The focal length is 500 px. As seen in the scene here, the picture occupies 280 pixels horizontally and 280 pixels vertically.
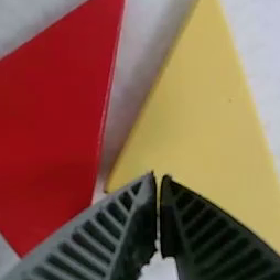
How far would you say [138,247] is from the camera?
0.368 ft

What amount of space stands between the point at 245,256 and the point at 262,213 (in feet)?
0.137

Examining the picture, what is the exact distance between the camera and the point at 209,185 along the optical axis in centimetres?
13.5

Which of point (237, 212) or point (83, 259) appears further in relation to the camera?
point (237, 212)

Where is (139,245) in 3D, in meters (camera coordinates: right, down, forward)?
(0.000, 0.023, 0.113)

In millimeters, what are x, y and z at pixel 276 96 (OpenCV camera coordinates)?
(39, -12, 140)

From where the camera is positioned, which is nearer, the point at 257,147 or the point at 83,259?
the point at 83,259

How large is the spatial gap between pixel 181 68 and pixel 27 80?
3.9cm

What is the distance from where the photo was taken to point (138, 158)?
0.132 metres

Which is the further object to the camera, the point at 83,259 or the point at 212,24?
the point at 212,24

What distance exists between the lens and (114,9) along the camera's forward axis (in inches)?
5.07

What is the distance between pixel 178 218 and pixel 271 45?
0.194ft

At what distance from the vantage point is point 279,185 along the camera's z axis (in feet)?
0.449

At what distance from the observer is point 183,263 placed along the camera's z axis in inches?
4.08

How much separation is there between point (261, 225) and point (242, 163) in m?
0.018

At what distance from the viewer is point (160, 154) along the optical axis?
13.3 centimetres

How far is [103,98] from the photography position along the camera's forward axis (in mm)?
131
